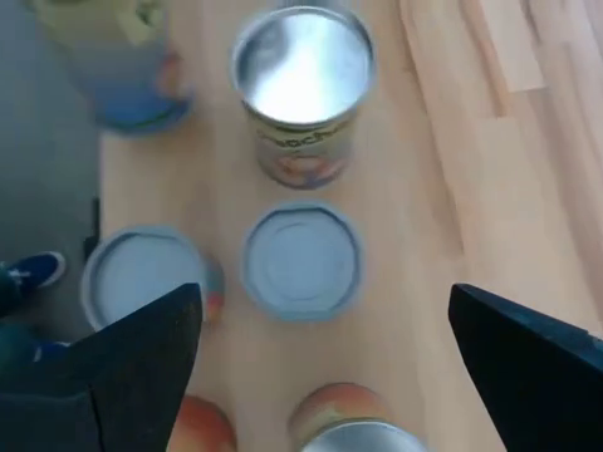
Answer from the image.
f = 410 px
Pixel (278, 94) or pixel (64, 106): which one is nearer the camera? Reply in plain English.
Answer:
The closer one is pixel (278, 94).
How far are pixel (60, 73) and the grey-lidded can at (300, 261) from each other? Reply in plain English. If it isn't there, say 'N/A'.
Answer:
The distance is about 157.0cm.
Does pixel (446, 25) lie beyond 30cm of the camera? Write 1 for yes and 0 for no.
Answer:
1
